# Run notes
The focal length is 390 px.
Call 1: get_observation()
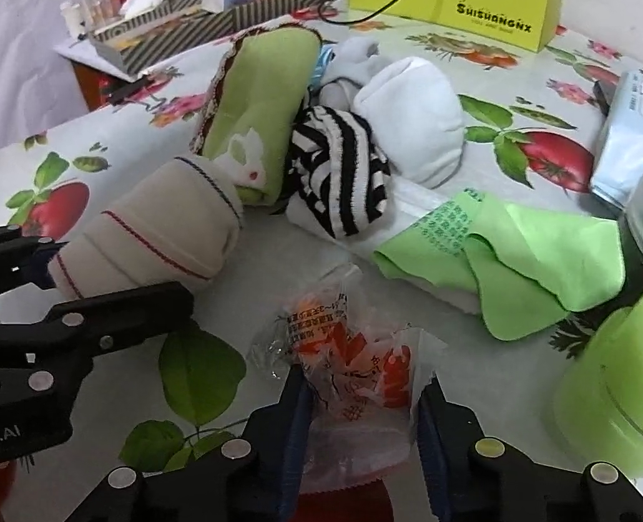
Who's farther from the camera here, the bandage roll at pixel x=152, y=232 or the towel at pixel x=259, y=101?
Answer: towel
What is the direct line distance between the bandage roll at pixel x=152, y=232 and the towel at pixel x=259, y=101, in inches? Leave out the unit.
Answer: 3.6
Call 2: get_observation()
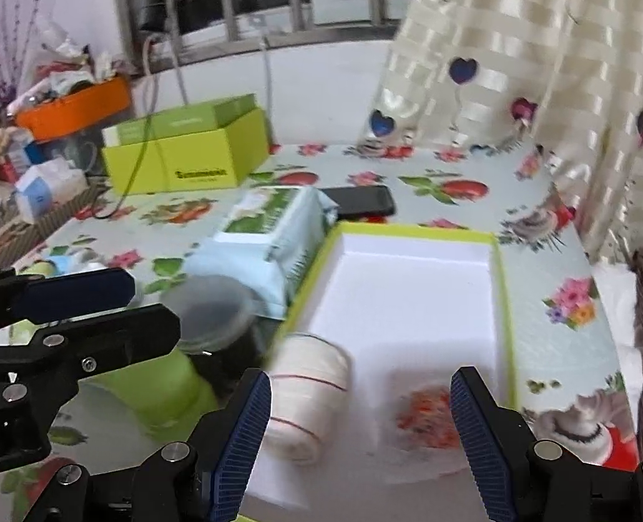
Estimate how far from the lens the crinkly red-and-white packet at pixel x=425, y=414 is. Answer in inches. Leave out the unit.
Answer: 8.4
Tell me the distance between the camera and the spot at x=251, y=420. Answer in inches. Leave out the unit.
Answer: 3.8
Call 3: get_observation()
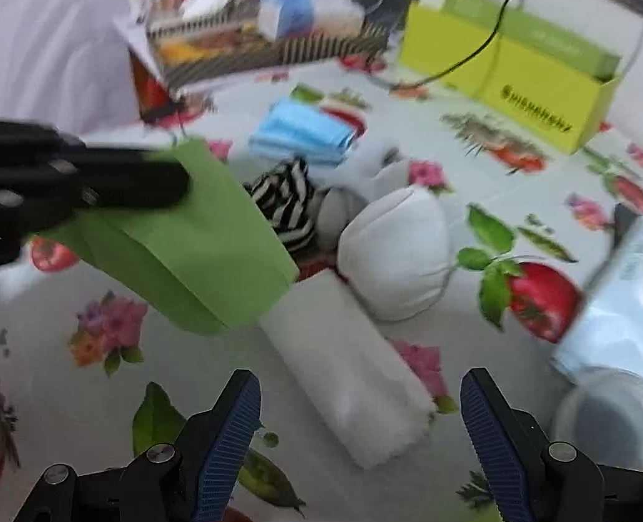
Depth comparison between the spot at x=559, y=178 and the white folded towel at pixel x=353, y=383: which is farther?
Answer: spot at x=559, y=178
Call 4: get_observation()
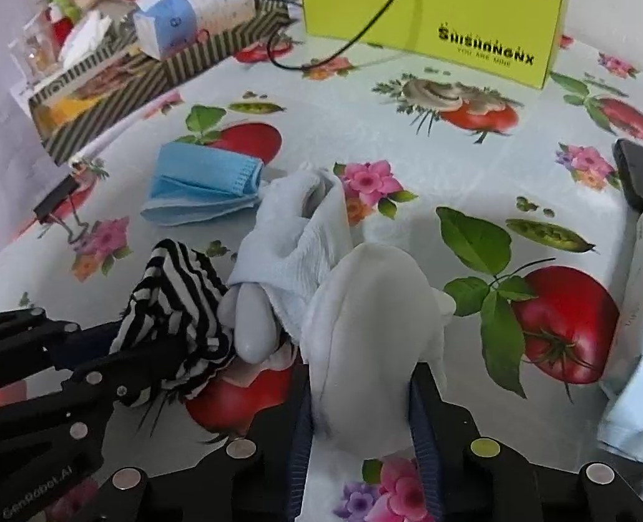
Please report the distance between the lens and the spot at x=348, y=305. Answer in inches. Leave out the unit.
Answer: 4.3
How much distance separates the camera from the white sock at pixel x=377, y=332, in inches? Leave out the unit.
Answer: 4.2
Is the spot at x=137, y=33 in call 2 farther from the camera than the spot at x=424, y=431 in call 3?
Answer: yes
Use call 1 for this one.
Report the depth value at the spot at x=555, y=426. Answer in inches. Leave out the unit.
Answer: 4.5
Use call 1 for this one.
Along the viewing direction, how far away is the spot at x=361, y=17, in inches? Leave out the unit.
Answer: 16.6
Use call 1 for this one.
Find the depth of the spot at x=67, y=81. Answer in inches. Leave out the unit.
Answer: 32.0
